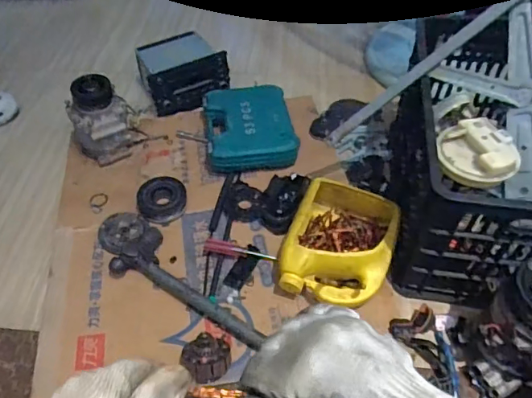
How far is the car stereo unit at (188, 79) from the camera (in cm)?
127.1
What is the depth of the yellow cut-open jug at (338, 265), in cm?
85.0
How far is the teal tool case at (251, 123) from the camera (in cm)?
112.1
